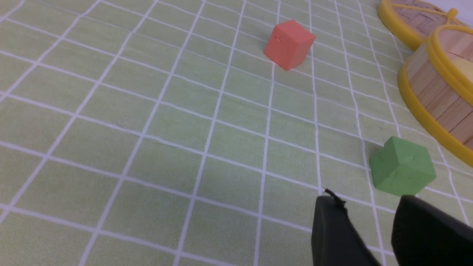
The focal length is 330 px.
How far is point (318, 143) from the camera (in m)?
0.302
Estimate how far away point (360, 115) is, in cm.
35.4
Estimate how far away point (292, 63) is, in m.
0.359
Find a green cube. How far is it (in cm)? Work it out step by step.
Location: (402, 166)
Edges: (393, 194), (411, 142)
Size in pixels = √((411 − 393)² + (194 − 142)²) = 55 px
Real size ≈ 4.8 cm
Depth = focal length × real size ÷ size in pixels = 330 × 4.8 ÷ 55 = 28.8 cm
